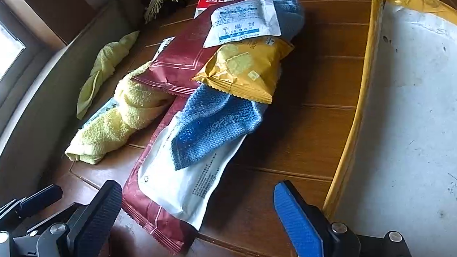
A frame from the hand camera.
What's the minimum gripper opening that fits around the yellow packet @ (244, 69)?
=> 0.054 meters
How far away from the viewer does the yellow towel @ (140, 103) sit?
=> 0.223 meters
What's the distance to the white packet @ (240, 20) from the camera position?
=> 0.177 meters
